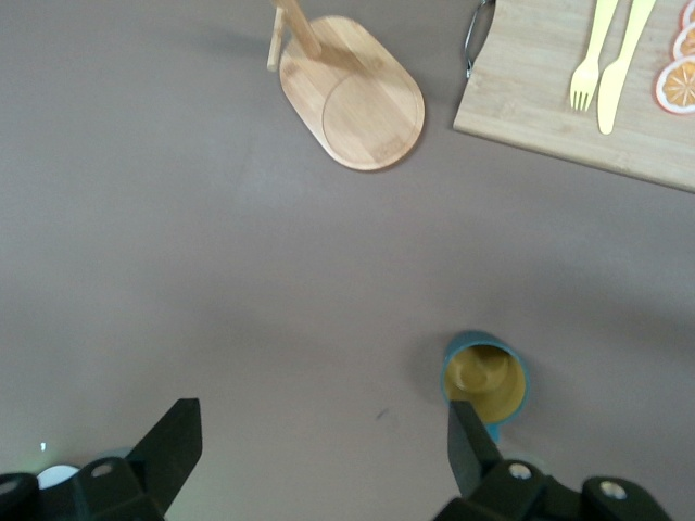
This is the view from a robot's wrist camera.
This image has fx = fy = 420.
pixel [400, 467] distance from lens = 515 millimetres.
measured depth of pixel [399, 467] = 515 millimetres.
pixel [677, 112] z distance from camera = 442 millimetres.
depth reading for pixel [498, 168] = 499 millimetres.
direct distance pixel [677, 112]–pixel [254, 180] = 493 millimetres.
pixel [388, 371] observed depth = 522 millimetres.
pixel [254, 180] depth (from camera) = 566 millimetres.
pixel [24, 372] z-depth = 640 millimetres.
